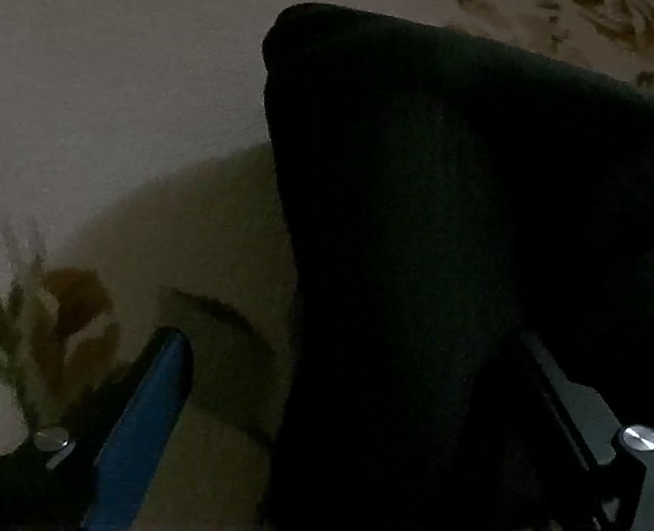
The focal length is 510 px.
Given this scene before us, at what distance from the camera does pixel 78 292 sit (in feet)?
0.514

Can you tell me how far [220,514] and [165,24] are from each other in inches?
7.57

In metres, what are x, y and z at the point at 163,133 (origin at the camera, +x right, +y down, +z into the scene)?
(-0.062, -0.049, 0.183)

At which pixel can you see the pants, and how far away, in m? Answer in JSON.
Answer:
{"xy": [488, 272], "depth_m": 0.126}

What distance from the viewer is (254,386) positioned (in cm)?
16.3

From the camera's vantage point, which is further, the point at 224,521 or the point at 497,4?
the point at 497,4

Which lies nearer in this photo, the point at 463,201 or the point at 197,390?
the point at 463,201

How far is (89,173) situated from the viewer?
170mm

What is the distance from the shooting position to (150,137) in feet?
0.592

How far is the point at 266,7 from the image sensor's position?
21.5 cm

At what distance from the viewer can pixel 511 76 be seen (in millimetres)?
137

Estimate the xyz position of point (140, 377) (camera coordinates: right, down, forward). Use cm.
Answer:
(-3.8, 2.4, 10.0)

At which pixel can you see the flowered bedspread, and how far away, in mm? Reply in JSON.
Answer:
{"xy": [7, 40], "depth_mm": 176}

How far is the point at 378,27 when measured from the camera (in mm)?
137

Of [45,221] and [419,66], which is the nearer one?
[419,66]

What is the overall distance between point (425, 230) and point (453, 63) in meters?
0.051

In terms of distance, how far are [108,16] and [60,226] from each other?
0.100m

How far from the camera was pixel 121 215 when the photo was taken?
0.554ft
